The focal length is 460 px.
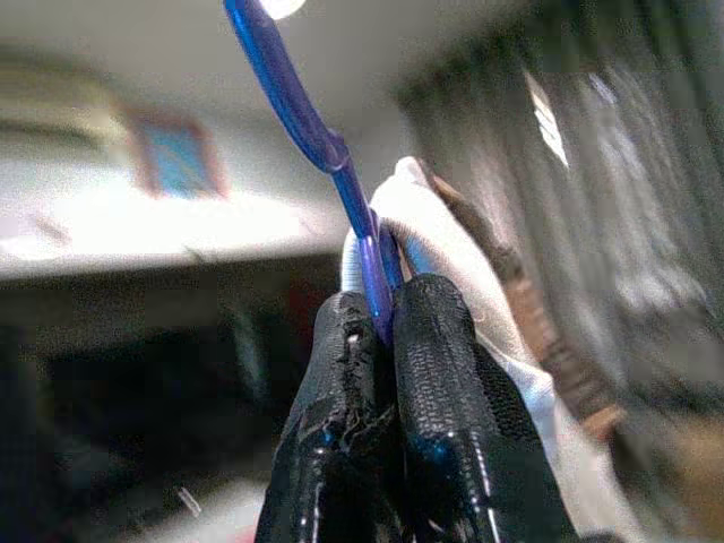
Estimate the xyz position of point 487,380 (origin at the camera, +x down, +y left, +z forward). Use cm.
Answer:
(1.6, -1.7, 6.4)

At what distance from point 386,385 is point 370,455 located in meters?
0.012

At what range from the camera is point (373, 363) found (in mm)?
72

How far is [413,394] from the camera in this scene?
63mm

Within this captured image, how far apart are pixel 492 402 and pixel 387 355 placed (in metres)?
0.021

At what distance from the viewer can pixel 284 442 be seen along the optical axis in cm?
6.2

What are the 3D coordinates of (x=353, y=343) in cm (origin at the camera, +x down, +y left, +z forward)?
(1.2, 0.2, 7.4)

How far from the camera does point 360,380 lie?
0.219 ft

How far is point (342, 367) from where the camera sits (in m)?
0.068

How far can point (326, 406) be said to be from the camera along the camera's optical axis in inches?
2.42

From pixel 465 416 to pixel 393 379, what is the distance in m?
0.017

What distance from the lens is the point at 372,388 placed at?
6.7cm

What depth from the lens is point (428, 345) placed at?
0.223 ft

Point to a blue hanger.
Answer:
[295, 112]
